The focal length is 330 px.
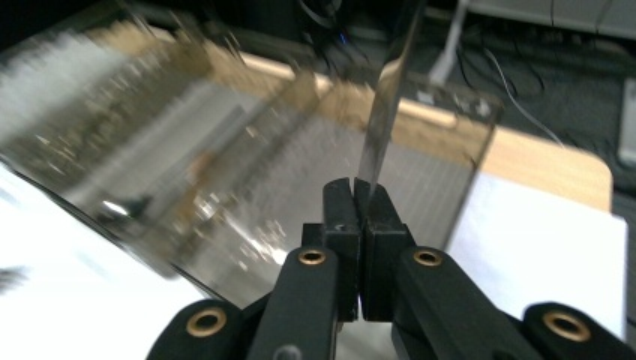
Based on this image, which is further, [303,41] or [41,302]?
[303,41]

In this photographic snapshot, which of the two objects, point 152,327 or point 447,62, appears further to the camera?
point 447,62

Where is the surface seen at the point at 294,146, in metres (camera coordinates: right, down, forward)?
(-0.021, -0.031, 0.304)

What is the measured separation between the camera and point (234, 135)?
0.925 feet

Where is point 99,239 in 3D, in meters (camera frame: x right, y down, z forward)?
(-0.208, 0.057, 0.310)

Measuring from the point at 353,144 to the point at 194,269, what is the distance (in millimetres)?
205

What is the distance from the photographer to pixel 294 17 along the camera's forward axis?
4.408 feet

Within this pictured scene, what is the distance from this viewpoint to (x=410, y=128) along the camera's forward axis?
0.35 m

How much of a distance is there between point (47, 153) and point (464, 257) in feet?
1.32

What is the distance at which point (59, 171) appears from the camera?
1.077 feet

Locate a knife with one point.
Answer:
[383,105]

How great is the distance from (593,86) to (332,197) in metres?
1.77

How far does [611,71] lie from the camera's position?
141.4 cm

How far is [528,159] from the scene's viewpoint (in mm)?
349

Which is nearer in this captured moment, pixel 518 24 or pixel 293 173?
pixel 293 173

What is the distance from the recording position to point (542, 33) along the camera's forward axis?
5.286 ft

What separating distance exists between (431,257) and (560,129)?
1508 millimetres

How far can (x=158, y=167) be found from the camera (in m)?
0.36
